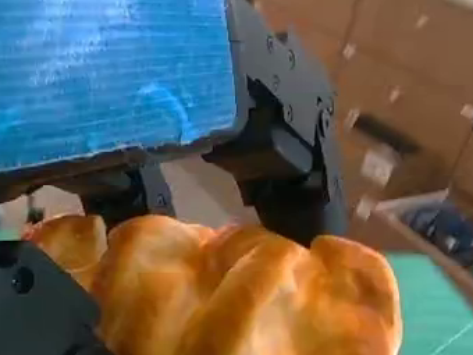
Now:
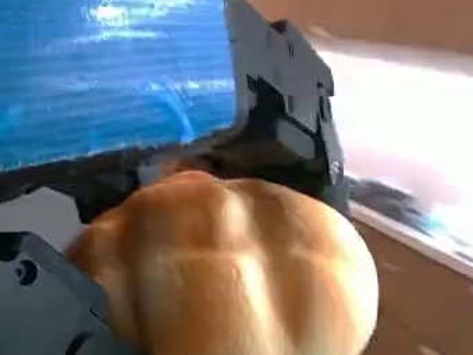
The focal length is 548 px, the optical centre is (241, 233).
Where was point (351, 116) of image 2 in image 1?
out of view
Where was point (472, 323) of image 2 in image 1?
out of view
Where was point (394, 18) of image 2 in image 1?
out of view
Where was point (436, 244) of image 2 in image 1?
out of view
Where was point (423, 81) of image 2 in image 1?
out of view
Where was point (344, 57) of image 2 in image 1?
out of view
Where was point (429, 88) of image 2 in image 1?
out of view
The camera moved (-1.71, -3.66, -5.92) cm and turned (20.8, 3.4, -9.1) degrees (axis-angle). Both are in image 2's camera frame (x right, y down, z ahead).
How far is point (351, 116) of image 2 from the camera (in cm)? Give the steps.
Same point in image 1: out of view, so can't triangulate
Depth: about 278.0 cm
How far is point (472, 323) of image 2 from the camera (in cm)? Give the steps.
Same point in image 1: out of view, so can't triangulate
Depth: about 170.9 cm
